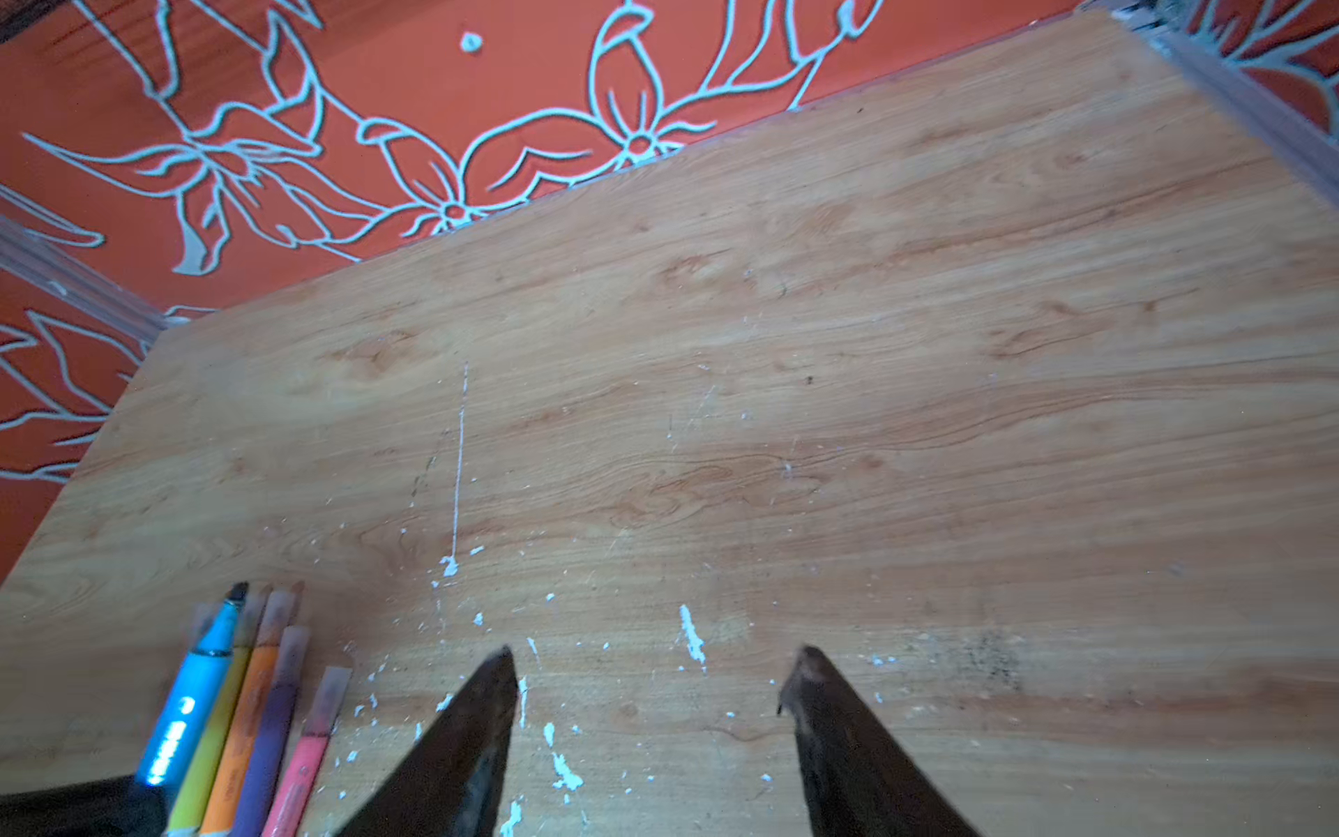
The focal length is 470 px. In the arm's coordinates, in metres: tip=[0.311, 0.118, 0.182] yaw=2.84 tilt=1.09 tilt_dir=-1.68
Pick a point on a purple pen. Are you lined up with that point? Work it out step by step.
Purple pen: pixel (276, 716)
Spot straight below the gripper: (768, 708)
Error right in the picture: about -0.310 m
Error up in the picture: about 0.000 m
Picture right, in the arm's axes = (cos(yaw), sin(yaw)) = (cos(2.84), sin(2.84)) = (-0.955, 0.297)
Picture up, in the arm's axes = (-sin(yaw), cos(yaw)) = (-0.297, -0.955)
Move = error right * picture right + error up * picture up = -0.310 * (-0.955, 0.297) + 0.000 * (-0.297, -0.955) = (0.296, -0.092) m
New position = tip + move = (0.311, 0.118) + (0.296, -0.092) = (0.607, 0.026) m
Distance to move = sqrt(0.296^2 + (-0.092)^2) = 0.310 m
Lined up (within 0.02 m)? 0.310 >= 0.02, so no
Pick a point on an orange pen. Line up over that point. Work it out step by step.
Orange pen: pixel (281, 605)
Spot straight below the gripper: (768, 708)
Error right in the picture: about -0.344 m
Error up in the picture: about 0.066 m
Picture right, in the arm's axes = (cos(yaw), sin(yaw)) = (cos(2.84), sin(2.84)) = (-0.955, 0.297)
Picture up, in the arm's axes = (-sin(yaw), cos(yaw)) = (-0.297, -0.955)
Move = error right * picture right + error up * picture up = -0.344 * (-0.955, 0.297) + 0.066 * (-0.297, -0.955) = (0.309, -0.165) m
New position = tip + move = (0.311, 0.118) + (0.309, -0.165) = (0.620, -0.047) m
Distance to move = sqrt(0.309^2 + (-0.165)^2) = 0.350 m
Lined up to begin with (within 0.02 m)? 0.350 >= 0.02, so no
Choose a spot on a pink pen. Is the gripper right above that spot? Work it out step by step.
Pink pen: pixel (300, 777)
Spot straight below the gripper: (768, 708)
Error right in the picture: about -0.275 m
Error up in the picture: about -0.028 m
Picture right, in the arm's axes = (cos(yaw), sin(yaw)) = (cos(2.84), sin(2.84)) = (-0.955, 0.297)
Picture up, in the arm's axes = (-sin(yaw), cos(yaw)) = (-0.297, -0.955)
Move = error right * picture right + error up * picture up = -0.275 * (-0.955, 0.297) + (-0.028) * (-0.297, -0.955) = (0.271, -0.055) m
New position = tip + move = (0.311, 0.118) + (0.271, -0.055) = (0.582, 0.063) m
Distance to move = sqrt(0.271^2 + (-0.055)^2) = 0.277 m
Lined up (within 0.02 m)? 0.277 >= 0.02, so no
